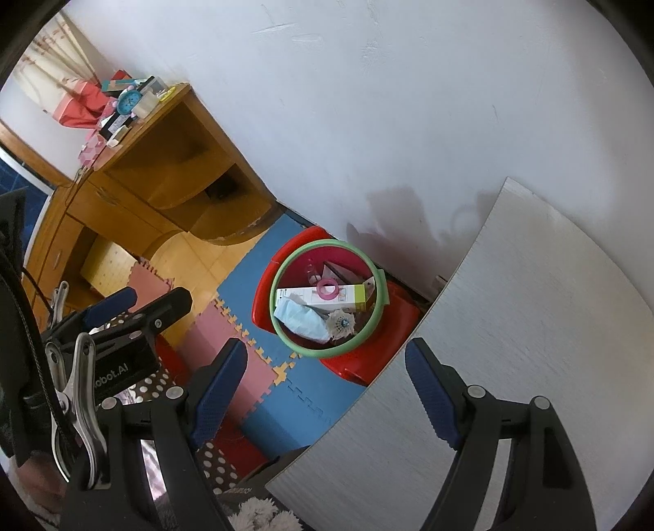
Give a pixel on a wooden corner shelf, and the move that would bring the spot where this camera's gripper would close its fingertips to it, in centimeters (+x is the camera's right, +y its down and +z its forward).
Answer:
[172, 163], offset (-74.4, -56.3, 82.4)

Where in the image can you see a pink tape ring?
(328, 288)

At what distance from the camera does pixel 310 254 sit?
1.875ft

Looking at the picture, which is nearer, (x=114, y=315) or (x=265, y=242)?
(x=114, y=315)

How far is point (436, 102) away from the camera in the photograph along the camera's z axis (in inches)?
7.75

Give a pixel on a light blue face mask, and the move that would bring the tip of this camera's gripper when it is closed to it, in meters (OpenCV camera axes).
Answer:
[300, 318], offset (-0.057, 0.056, 0.379)

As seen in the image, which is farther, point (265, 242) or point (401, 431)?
point (265, 242)

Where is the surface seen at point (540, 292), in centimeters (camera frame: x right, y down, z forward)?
(18.9, 1.6, 16.3)

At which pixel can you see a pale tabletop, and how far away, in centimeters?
(510, 347), 15.9 centimeters

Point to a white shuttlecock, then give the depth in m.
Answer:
(341, 324), 0.502 m

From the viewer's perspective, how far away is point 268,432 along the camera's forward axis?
0.900m

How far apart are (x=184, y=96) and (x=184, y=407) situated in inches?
33.65

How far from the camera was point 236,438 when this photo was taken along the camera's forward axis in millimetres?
790

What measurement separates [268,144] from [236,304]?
784mm

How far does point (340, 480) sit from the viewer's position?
0.161 meters

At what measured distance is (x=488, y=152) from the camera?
204 mm

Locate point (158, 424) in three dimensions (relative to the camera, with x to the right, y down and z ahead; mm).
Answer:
(-54, 48, 56)

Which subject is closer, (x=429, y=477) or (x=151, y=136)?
(x=429, y=477)

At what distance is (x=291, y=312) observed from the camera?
0.509 m

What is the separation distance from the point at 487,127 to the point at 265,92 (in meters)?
0.390

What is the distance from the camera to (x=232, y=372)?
0.096 metres

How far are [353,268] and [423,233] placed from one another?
19.2 cm
